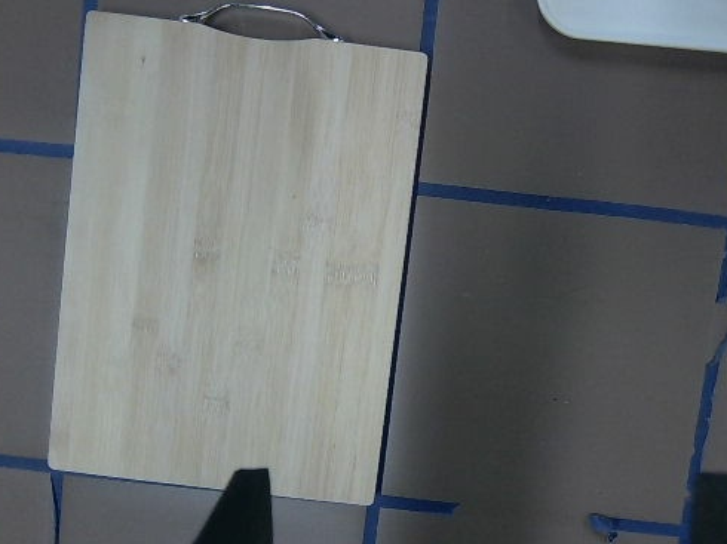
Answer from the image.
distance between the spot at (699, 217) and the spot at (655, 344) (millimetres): 99
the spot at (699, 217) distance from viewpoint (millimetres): 489
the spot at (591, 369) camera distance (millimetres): 506
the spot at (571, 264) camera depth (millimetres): 500
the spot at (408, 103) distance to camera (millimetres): 494
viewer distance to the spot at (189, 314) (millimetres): 518
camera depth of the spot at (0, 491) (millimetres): 549
